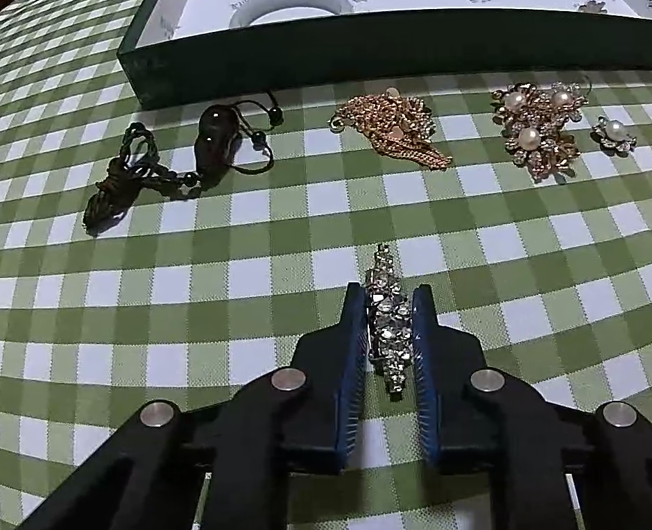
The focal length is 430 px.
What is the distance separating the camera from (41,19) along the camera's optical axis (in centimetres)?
27.2

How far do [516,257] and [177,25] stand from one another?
23.2 cm

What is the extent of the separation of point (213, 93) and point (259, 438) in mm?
162

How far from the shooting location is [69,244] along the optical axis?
6.09 inches

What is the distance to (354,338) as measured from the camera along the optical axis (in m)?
0.098

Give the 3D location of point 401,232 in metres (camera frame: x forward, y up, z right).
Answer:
(0.145, 0.011, 0.026)

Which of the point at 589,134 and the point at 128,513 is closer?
the point at 128,513

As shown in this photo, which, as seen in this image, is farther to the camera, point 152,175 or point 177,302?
point 152,175

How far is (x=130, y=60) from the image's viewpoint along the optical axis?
159 mm

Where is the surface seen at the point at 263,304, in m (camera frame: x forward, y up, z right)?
(0.137, -0.013, -0.020)

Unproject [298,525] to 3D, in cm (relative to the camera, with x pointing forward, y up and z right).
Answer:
(10.4, -7.4, -1.0)

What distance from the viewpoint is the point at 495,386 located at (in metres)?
0.076

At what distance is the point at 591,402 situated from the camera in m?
0.109

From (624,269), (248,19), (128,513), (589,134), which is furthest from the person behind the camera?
(248,19)

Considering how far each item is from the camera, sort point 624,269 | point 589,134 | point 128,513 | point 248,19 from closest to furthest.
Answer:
point 128,513 → point 624,269 → point 589,134 → point 248,19

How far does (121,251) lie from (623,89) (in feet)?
0.827

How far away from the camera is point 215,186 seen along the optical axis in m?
0.162

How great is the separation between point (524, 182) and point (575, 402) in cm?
8.5

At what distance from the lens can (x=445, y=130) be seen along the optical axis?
16.5 centimetres

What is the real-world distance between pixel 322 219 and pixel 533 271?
0.248 ft

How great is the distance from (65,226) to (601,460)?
0.636ft

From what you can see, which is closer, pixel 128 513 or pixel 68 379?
pixel 128 513

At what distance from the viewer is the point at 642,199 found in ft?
0.459
